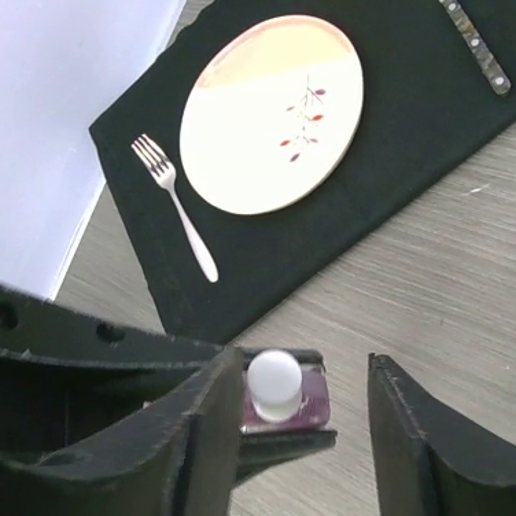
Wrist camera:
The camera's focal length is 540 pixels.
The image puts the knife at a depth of 448 mm.
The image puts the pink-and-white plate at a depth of 533 mm.
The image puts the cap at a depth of 153 mm.
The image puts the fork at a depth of 573 mm.
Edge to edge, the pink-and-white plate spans 208 mm.
